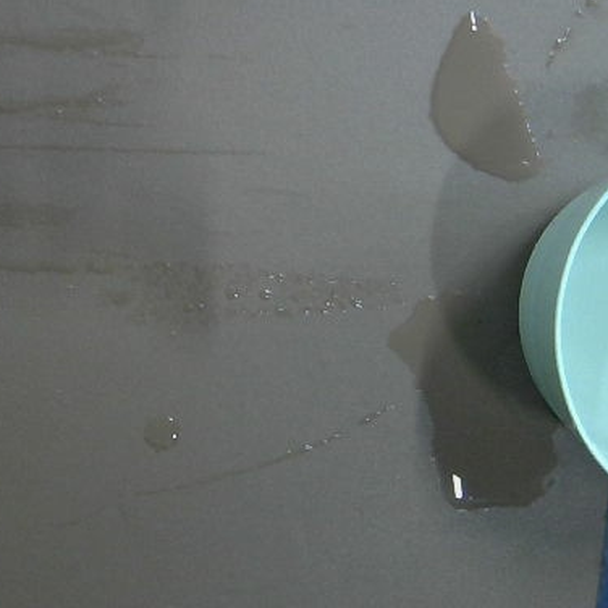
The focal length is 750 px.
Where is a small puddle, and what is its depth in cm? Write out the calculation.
Position in the image: (481, 122)
Edges: (453, 36), (497, 175)
Size in pixels = √((497 - 453)² + (175 - 36)²) = 146 px
True size ≈ 5.1 cm
Distance = focal length · true size / size in pixels = 750 · 5.1 / 146 = 26.2 cm
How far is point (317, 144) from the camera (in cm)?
25.8
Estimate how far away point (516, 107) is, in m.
0.27
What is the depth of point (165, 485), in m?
0.25
